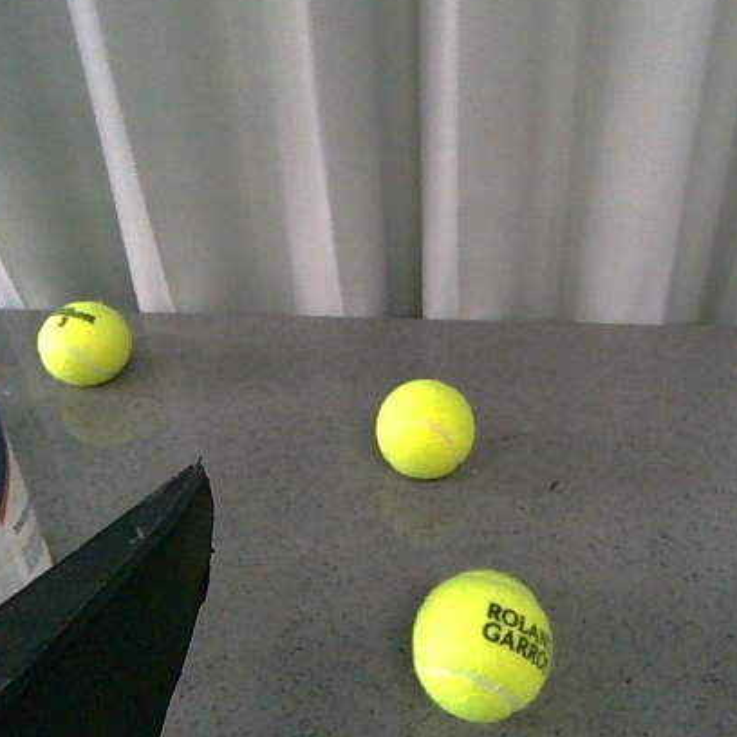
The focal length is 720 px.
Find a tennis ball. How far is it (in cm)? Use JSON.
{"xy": [483, 636], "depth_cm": 32.8}
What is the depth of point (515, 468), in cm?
51.5
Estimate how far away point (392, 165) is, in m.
0.662
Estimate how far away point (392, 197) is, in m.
0.679
